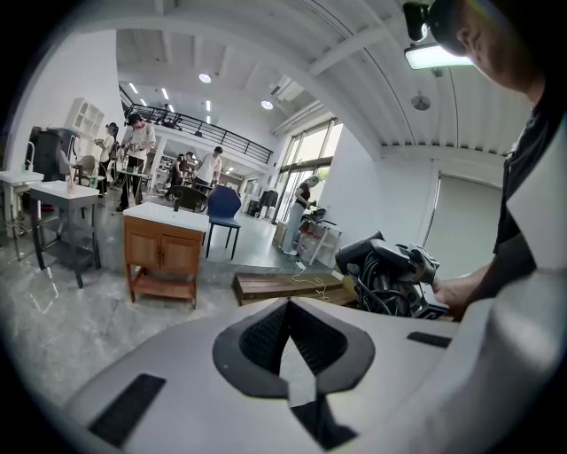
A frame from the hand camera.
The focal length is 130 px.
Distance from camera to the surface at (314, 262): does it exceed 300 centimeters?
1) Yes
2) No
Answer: 2
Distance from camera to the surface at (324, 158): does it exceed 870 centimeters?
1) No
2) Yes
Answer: 1
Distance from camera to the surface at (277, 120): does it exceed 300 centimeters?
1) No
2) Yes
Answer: 2
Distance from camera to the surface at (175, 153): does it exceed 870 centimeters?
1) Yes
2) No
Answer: 2
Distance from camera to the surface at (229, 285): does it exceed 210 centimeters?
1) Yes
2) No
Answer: 2
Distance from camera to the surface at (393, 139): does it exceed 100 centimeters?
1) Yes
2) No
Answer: 1
